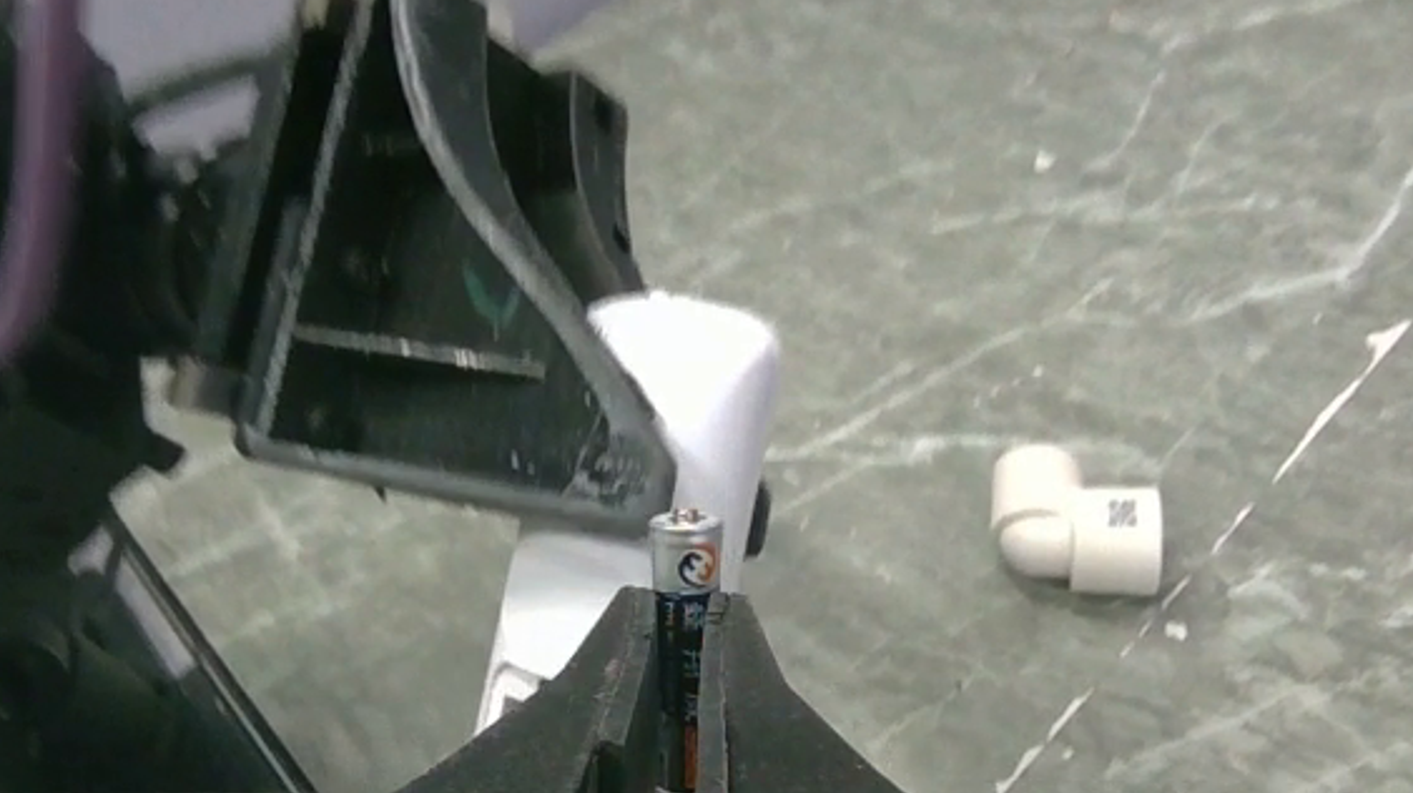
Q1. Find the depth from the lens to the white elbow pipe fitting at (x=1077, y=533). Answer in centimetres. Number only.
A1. 37.2

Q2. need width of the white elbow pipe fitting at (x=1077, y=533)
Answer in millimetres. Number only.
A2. 56

